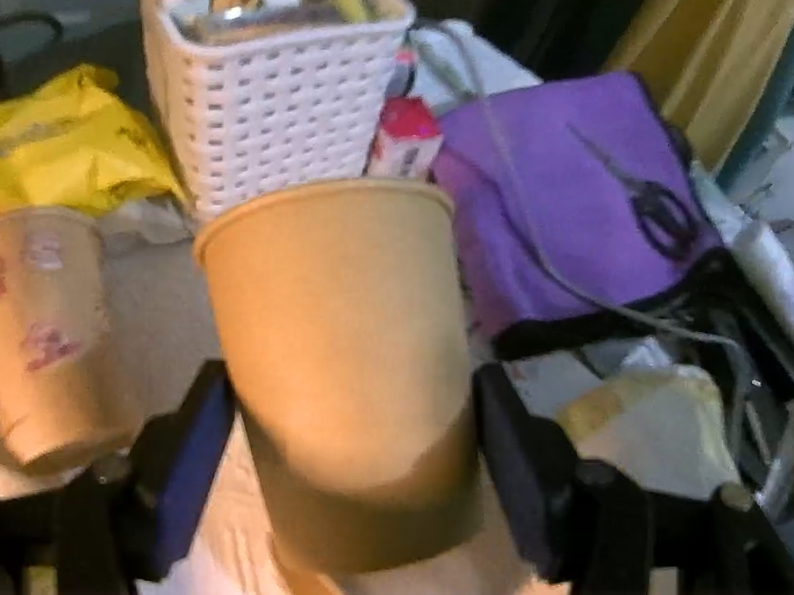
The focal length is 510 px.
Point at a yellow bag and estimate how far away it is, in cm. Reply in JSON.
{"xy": [67, 145], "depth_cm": 18.5}
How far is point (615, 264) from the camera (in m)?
0.261
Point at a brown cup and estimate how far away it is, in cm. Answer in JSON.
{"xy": [26, 270], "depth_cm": 15.0}
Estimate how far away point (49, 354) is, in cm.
14.4
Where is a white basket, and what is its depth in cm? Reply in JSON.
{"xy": [278, 111], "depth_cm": 19.6}
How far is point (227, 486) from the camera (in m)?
0.184
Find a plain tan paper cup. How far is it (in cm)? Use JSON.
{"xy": [337, 297], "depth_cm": 10.1}
